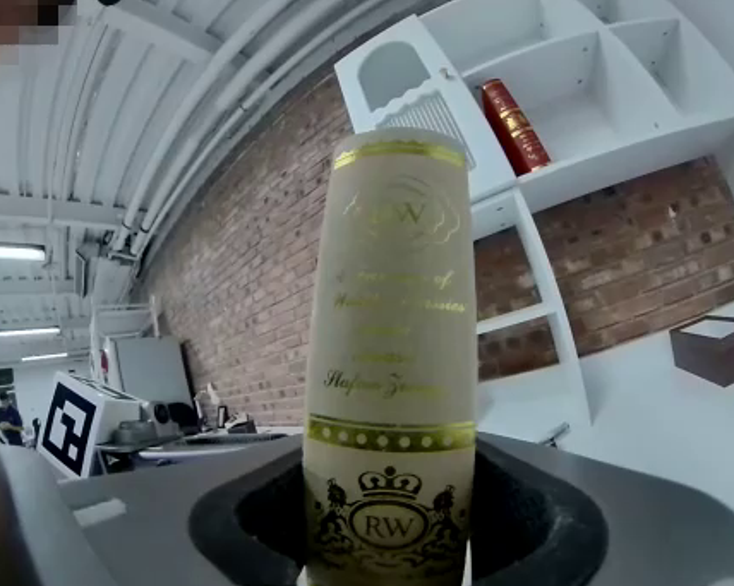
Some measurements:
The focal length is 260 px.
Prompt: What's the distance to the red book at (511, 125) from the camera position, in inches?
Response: The depth is 18.3 inches.

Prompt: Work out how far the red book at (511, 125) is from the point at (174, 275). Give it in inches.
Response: Around 104.7 inches, point to point.

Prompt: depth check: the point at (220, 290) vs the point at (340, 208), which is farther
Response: the point at (220, 290)

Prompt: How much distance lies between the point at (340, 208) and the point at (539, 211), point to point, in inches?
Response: My estimate is 32.0 inches.

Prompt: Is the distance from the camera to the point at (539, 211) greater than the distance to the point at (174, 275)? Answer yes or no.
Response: No

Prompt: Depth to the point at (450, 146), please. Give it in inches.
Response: Somewhere near 3.6 inches.

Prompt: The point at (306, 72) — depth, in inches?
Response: Around 49.4 inches.

